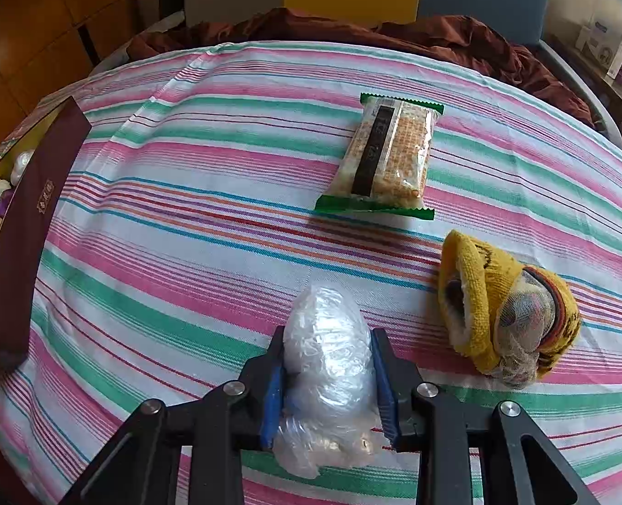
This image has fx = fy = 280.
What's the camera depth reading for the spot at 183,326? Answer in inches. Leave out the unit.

4.9

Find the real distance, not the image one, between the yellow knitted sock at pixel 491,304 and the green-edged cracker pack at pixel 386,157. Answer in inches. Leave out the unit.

3.7

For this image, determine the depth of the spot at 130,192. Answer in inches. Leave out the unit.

6.6

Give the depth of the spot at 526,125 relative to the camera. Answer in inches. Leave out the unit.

7.7

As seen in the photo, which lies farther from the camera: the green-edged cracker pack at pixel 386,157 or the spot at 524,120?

spot at 524,120

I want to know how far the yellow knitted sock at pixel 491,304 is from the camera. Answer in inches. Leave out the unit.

3.4

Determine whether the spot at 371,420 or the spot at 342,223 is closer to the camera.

spot at 371,420

